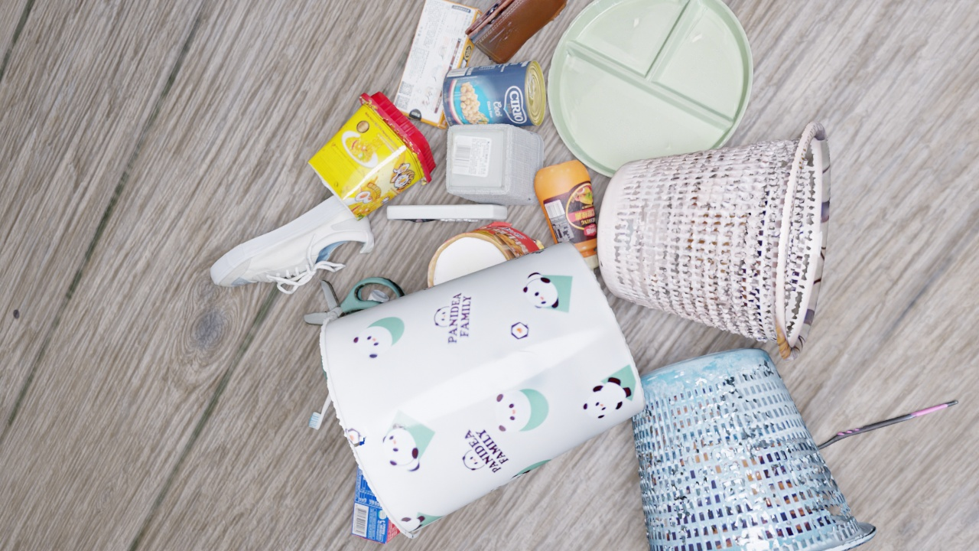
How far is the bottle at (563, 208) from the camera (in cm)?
83.0
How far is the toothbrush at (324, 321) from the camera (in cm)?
96.6
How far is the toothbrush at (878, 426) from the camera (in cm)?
75.0
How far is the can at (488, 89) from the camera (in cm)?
84.8
